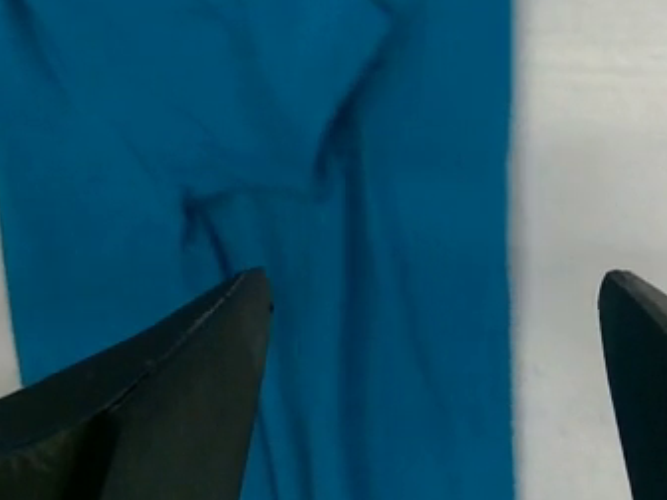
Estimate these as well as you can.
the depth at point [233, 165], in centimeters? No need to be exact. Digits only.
33
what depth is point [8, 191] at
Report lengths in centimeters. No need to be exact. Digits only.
36
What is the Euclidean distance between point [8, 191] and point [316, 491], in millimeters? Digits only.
187
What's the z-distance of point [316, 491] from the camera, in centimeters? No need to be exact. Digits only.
34
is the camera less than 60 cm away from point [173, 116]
Yes
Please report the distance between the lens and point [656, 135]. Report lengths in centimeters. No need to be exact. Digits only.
28
